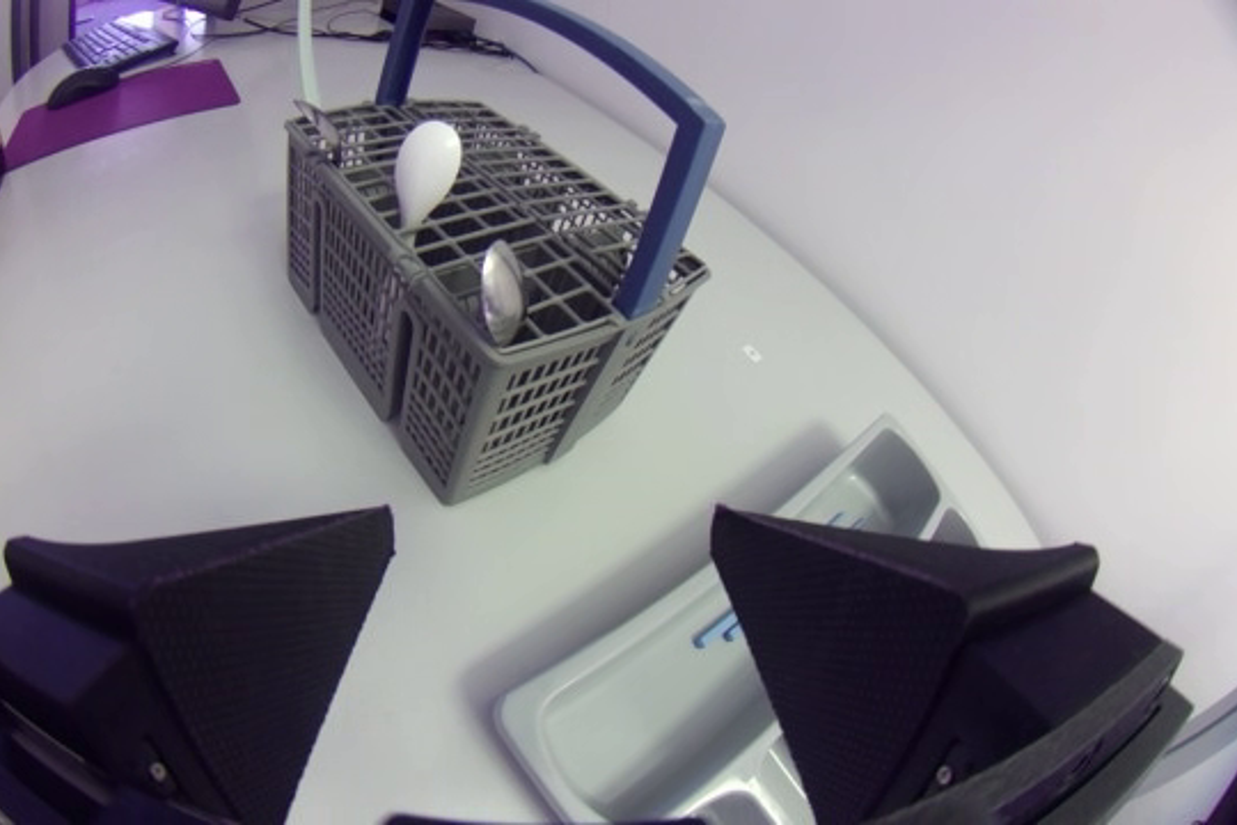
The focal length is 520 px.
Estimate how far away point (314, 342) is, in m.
0.302
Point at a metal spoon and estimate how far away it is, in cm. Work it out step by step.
Position in the image: (500, 280)
Edges: (503, 241), (503, 344)
Apparent span = 344 - 241 = 103 px
Physical span ≈ 3.5 cm
Depth = focal length * physical span / apparent span = 520 * 3.5 / 103 = 17.7 cm
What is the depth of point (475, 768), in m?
0.178
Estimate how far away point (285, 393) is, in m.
0.271
